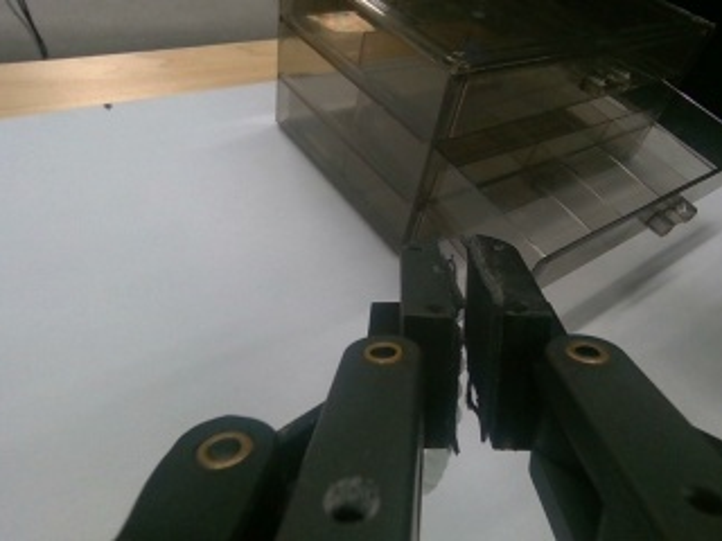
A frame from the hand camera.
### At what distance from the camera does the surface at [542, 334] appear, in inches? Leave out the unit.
3

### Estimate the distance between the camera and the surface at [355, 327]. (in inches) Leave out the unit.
9

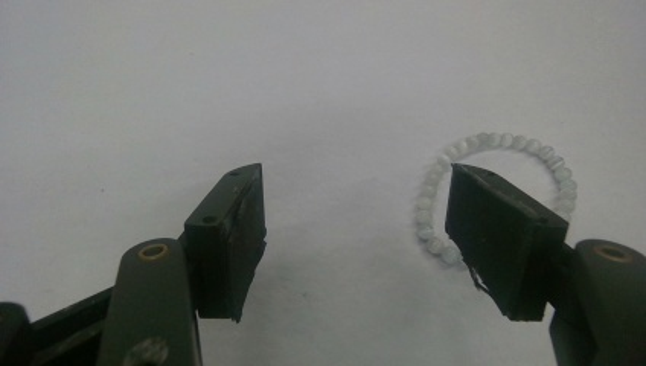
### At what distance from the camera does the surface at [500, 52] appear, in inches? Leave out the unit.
7

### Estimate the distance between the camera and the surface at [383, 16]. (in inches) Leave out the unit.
8

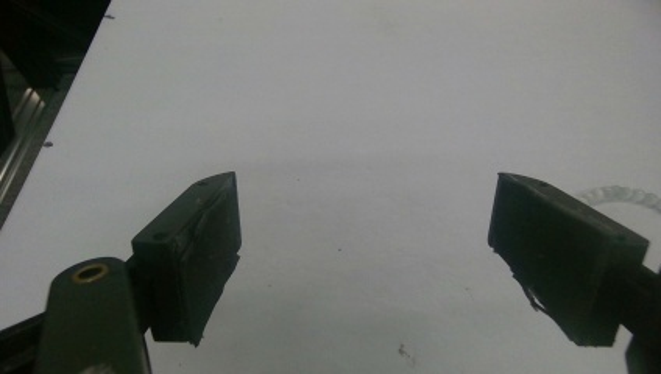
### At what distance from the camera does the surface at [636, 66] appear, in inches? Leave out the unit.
10

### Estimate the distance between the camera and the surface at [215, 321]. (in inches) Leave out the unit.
5

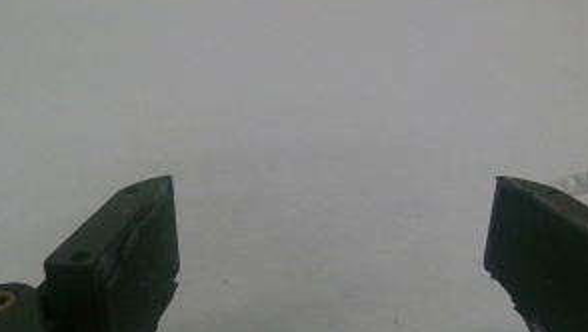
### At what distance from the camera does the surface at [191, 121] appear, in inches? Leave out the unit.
7

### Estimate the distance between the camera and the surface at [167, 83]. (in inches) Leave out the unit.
8

